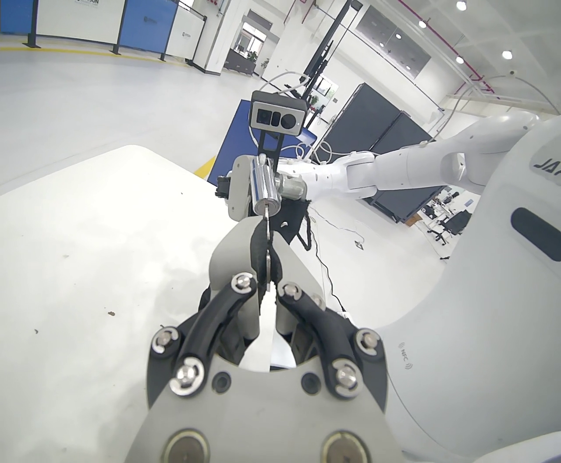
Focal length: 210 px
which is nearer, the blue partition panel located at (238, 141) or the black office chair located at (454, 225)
blue partition panel
